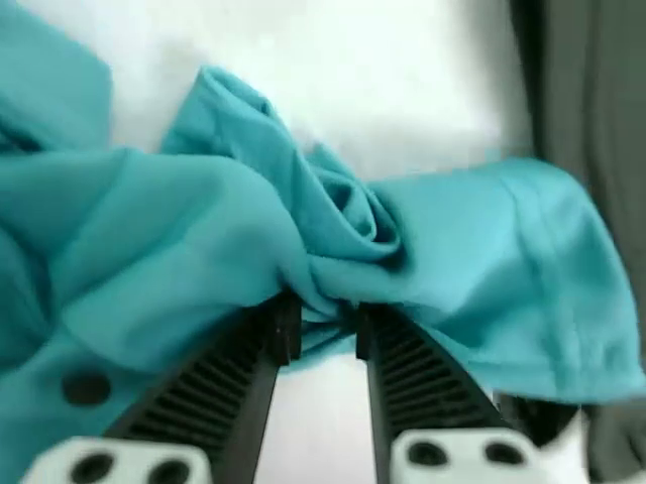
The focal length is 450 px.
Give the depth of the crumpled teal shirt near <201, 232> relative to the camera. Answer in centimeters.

About 11.3 cm

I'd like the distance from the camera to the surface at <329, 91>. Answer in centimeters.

About 13.2 cm

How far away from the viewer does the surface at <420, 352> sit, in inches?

About 4.0 in

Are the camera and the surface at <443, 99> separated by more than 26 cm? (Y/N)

N

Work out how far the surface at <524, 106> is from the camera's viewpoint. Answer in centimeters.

About 13.3 cm

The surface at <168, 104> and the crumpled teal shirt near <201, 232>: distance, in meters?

About 0.046 m

